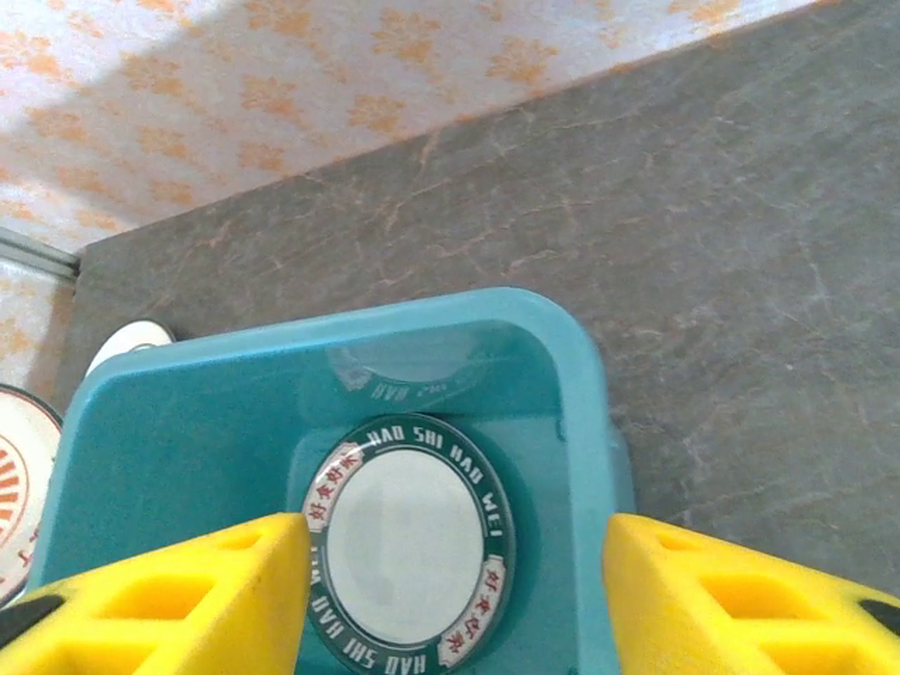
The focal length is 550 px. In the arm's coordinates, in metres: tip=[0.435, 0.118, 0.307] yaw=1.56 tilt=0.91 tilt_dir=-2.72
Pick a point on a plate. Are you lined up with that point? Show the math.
Plate: at (404, 505)
Spot straight below the gripper: (678, 530)
Error right in the picture ≈ -0.187 m
Error up in the picture ≈ 0.019 m
Picture right, in the arm's axes = (cos(yaw), sin(yaw)) = (cos(1.56), sin(1.56)) = (0.011, 1.000)
Picture up, in the arm's axes = (-sin(yaw), cos(yaw)) = (-1.000, 0.011)
Move = error right × picture right + error up × picture up = -0.187 × (0.011, 1.000) + 0.019 × (-1.000, 0.011) = (-0.021, -0.187) m
Goal = tip + move = (0.435, 0.118) + (-0.021, -0.187) = (0.414, -0.069) m
Distance to move = √((-0.021)² + (-0.187)²) = 0.188 m
Lined up (within 0.02 m)? 0.188 ≥ 0.02, so no
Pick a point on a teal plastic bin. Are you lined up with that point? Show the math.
Teal plastic bin: at (194, 436)
Spot straight below the gripper: (678, 530)
Error right in the picture ≈ -0.304 m
Error up in the picture ≈ 0.065 m
Picture right, in the arm's axes = (cos(yaw), sin(yaw)) = (cos(1.56), sin(1.56)) = (0.011, 1.000)
Picture up, in the arm's axes = (-sin(yaw), cos(yaw)) = (-1.000, 0.011)
Move = error right × picture right + error up × picture up = -0.304 × (0.011, 1.000) + 0.065 × (-1.000, 0.011) = (-0.068, -0.303) m
Goal = tip + move = (0.435, 0.118) + (-0.068, -0.303) = (0.367, -0.185) m
Distance to move = √((-0.068)² + (-0.303)²) = 0.311 m
Lined up (within 0.02 m)? 0.311 ≥ 0.02, so no
